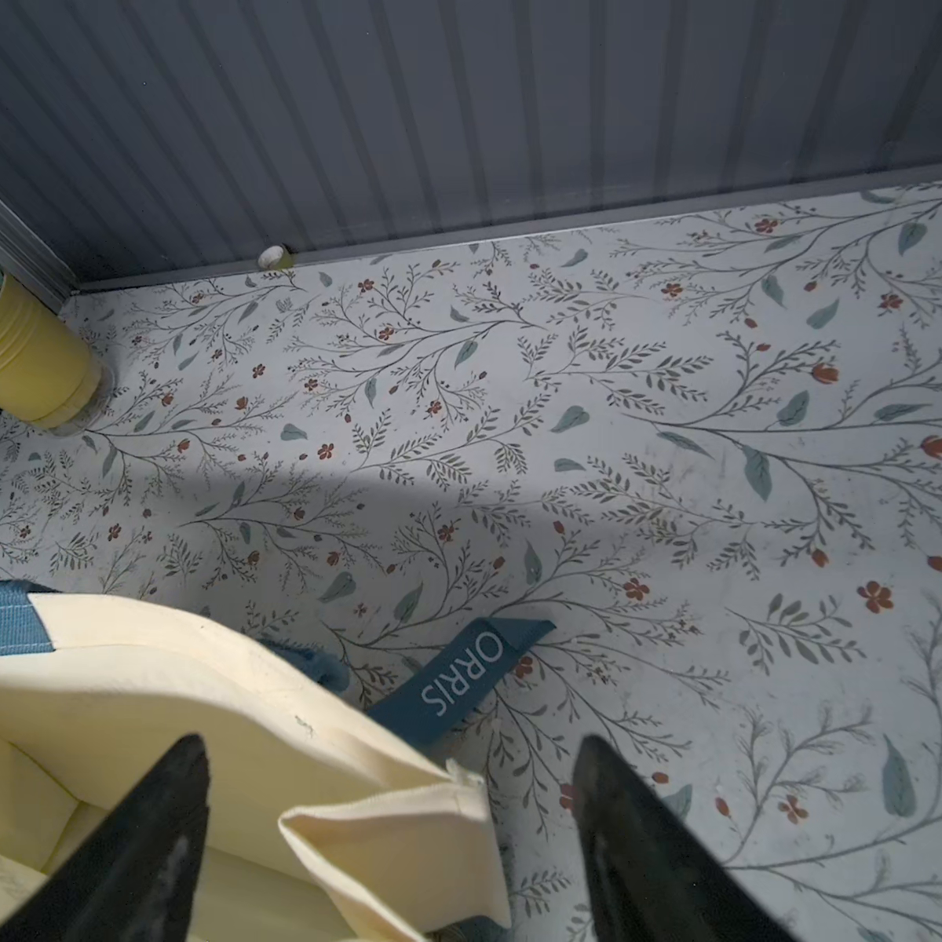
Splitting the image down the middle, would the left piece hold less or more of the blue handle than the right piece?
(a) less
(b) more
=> b
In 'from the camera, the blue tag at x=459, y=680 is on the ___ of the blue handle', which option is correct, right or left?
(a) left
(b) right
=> b
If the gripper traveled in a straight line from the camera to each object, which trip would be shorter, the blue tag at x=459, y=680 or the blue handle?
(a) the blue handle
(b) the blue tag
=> a
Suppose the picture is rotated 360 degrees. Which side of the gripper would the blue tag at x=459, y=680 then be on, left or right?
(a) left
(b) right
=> b
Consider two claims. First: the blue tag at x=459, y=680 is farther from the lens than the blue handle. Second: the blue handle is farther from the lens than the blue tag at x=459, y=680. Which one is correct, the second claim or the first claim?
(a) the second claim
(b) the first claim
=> b
